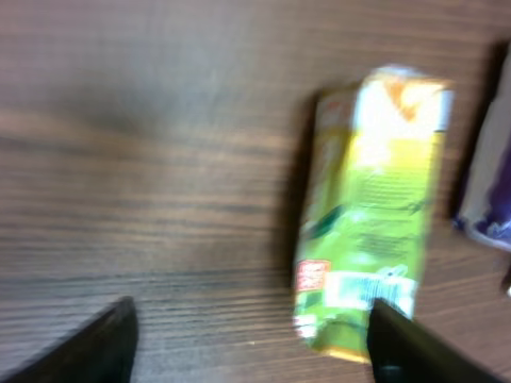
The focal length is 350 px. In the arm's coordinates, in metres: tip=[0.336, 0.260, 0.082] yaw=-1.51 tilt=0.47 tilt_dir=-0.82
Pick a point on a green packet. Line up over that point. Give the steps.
Green packet: pixel (380, 116)
Going straight down, the gripper lands at: (191, 238)
Offset right in the image ≈ 0.069 m
Offset up in the image ≈ 0.058 m
Image right, in the arm's axes = (cos(yaw), sin(yaw)) = (cos(-1.51), sin(-1.51)) = (0.061, -0.998)
Image up, in the arm's axes = (-sin(yaw), cos(yaw)) = (0.998, 0.061)
Move = offset right × image right + offset up × image up = 0.069 × (0.061, -0.998) + 0.058 × (0.998, 0.061) = (0.062, -0.065) m
Goal = tip + move = (0.336, 0.260) + (0.062, -0.065) = (0.398, 0.195) m
Distance to move = √(0.062² + (-0.065)²) = 0.090 m
Lined up before the move (within 0.02 m)? 0.090 ≥ 0.02, so no
